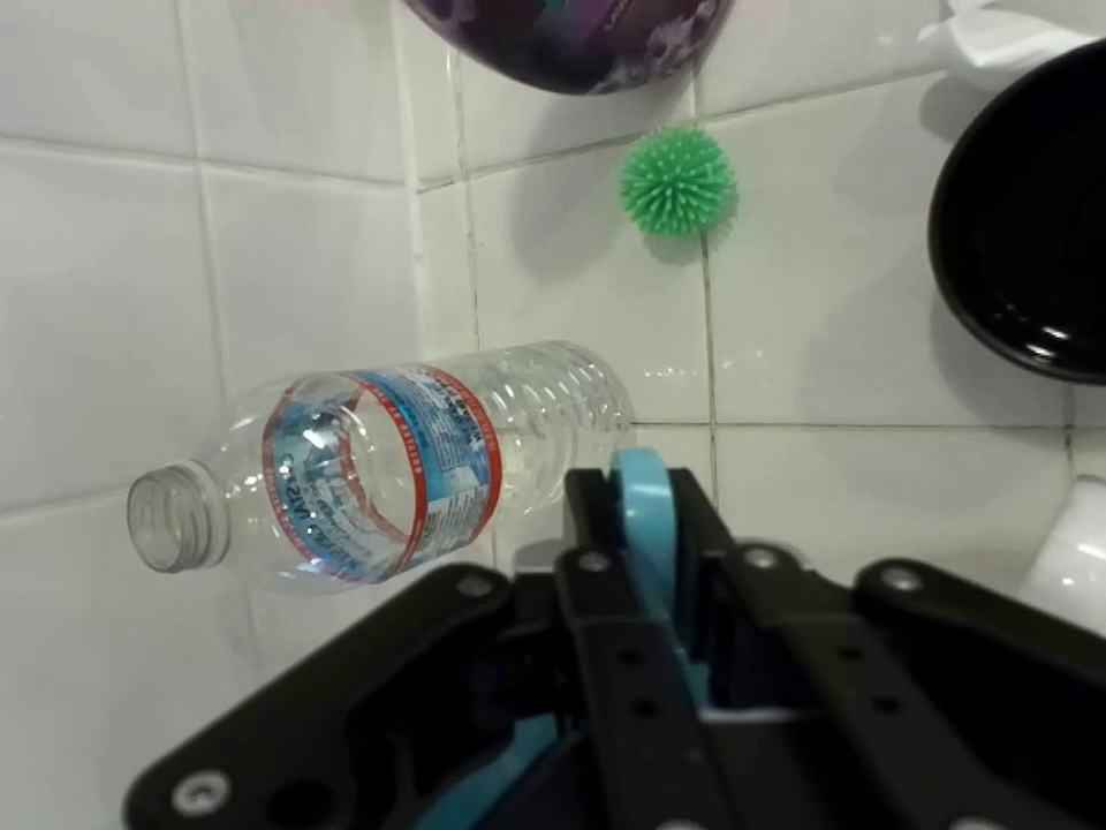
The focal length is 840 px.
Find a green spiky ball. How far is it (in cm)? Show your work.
Position in the image: (676, 181)
Endpoints: (619, 195), (735, 177)
Size in the image = sqrt((735 - 619)**2 + (195 - 177)**2) = 117 px
True size ~ 4.0 cm
Distance = focal length * true size / size in the image = 840 * 4.0 / 117 = 28.7 cm
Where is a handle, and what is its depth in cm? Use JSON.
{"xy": [650, 526], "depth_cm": 14.9}
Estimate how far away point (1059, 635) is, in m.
0.107
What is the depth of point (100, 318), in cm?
28.4
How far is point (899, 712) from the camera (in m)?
0.087
